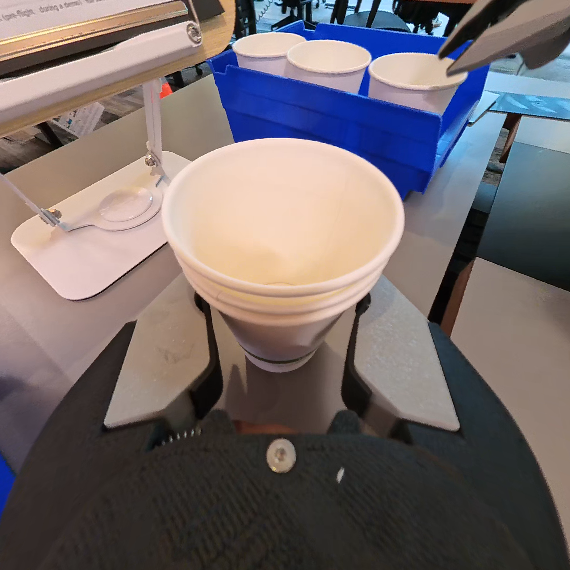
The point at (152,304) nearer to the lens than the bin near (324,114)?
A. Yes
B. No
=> A. Yes
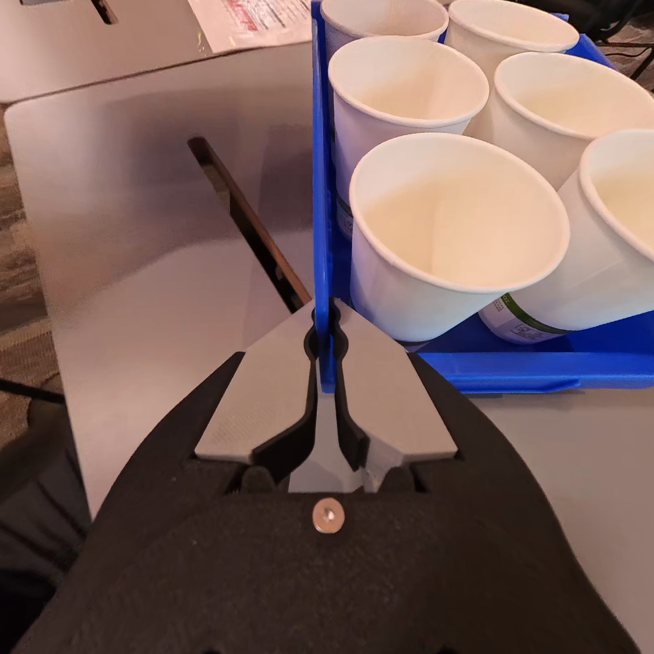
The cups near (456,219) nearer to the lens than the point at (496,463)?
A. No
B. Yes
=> A. No
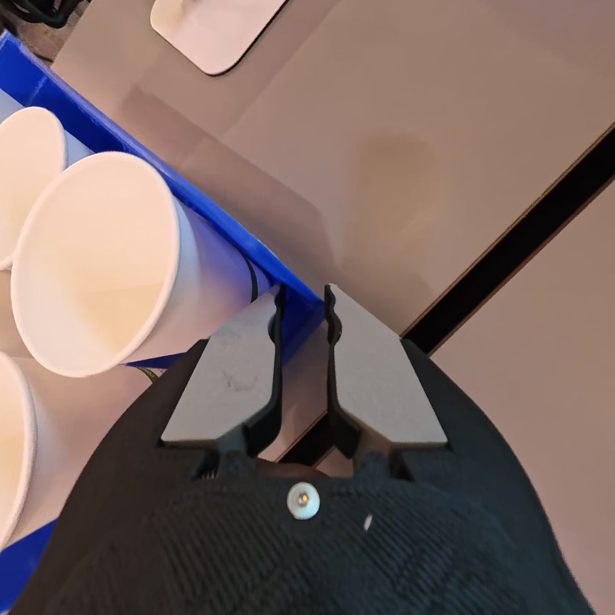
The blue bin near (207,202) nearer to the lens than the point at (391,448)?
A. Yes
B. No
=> B. No
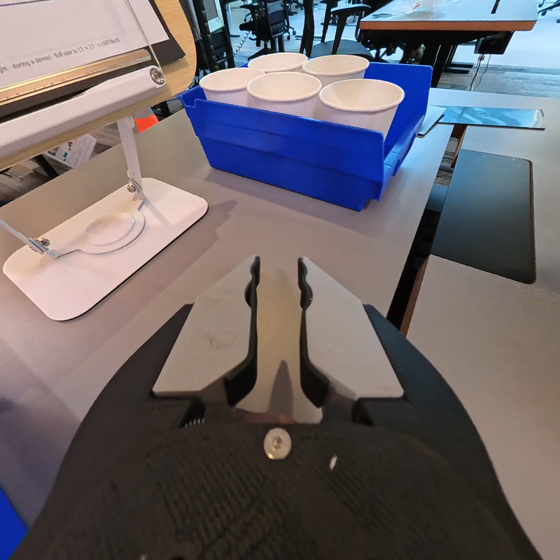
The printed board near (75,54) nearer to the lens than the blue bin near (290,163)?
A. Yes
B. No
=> A. Yes
